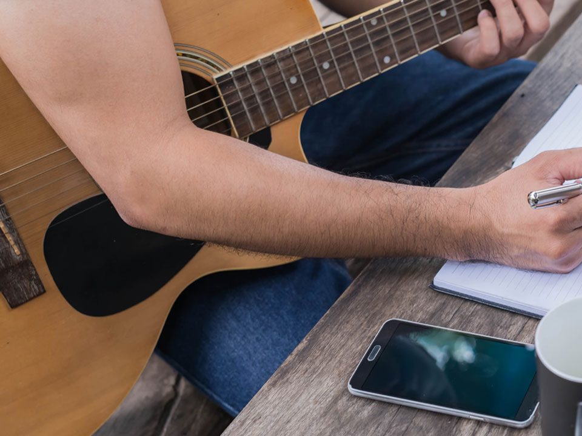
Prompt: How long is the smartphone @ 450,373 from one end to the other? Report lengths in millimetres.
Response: 137 millimetres

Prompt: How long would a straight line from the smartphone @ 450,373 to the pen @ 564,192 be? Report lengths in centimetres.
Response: 17.5 centimetres

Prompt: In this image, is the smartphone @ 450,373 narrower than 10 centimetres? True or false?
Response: true

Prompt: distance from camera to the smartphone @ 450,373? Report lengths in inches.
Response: 29.6 inches

